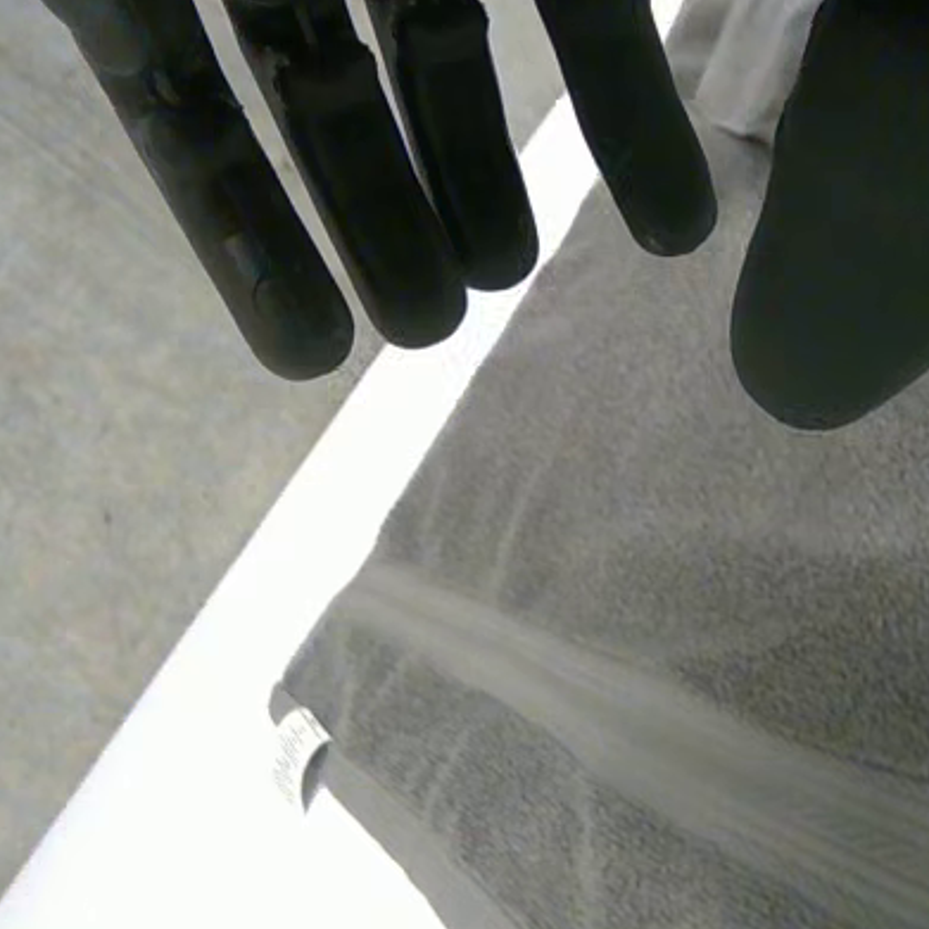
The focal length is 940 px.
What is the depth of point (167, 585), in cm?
73.0
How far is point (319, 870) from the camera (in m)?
0.391
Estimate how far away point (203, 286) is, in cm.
74.1
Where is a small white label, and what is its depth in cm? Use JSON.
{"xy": [300, 732], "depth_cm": 44.7}
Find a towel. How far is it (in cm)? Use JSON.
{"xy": [668, 664], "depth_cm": 30.8}
